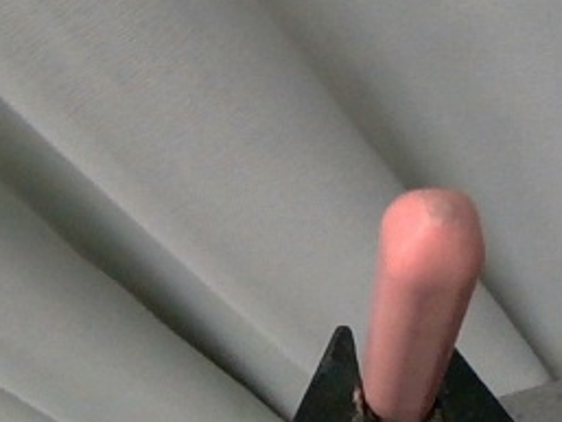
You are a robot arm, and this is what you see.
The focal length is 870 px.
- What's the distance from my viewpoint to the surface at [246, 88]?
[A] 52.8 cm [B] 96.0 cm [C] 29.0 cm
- [C]
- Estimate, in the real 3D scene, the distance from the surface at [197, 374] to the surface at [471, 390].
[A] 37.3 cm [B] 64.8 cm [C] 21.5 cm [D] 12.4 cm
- [A]
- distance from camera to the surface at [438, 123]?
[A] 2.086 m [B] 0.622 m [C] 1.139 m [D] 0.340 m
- [D]
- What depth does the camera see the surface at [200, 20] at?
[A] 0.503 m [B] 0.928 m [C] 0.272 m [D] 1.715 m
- [C]
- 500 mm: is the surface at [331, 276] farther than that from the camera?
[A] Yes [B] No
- [B]
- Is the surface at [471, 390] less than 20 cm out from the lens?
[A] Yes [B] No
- [A]
